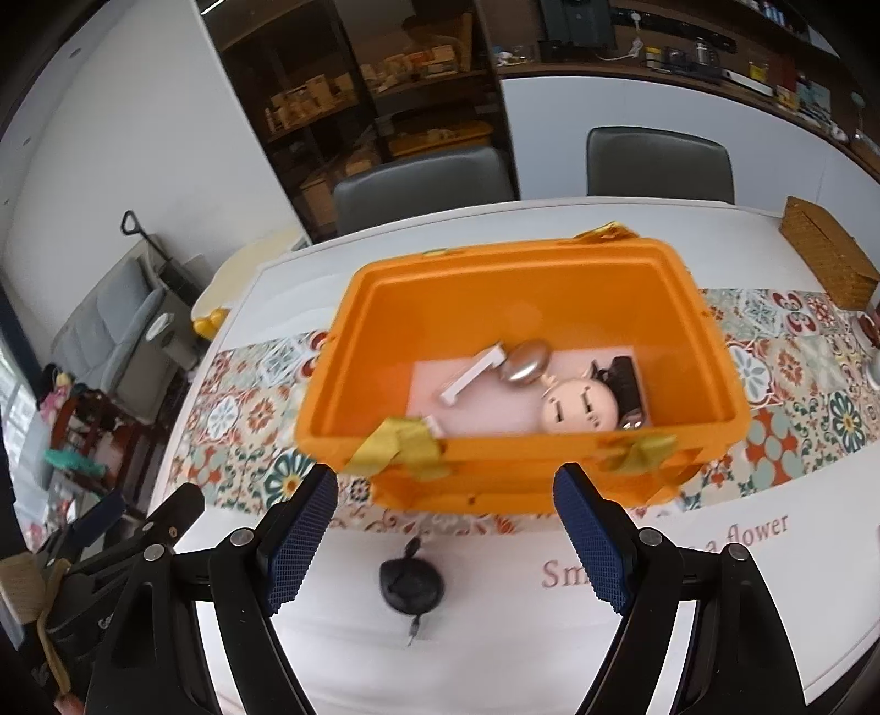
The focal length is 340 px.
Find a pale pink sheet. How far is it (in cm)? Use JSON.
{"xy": [484, 407], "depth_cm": 34.6}
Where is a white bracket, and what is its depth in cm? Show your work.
Pixel: (473, 374)
Opposite edges: (440, 401), (502, 349)
Apparent size = sqrt((502 - 440)**2 + (401 - 349)**2) = 81 px
Physical size ~ 7.9 cm
Depth = focal length * physical size / apparent size = 340 * 7.9 / 81 = 33.2 cm
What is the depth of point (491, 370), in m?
0.370
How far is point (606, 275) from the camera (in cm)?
26.8
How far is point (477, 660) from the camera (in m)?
0.214
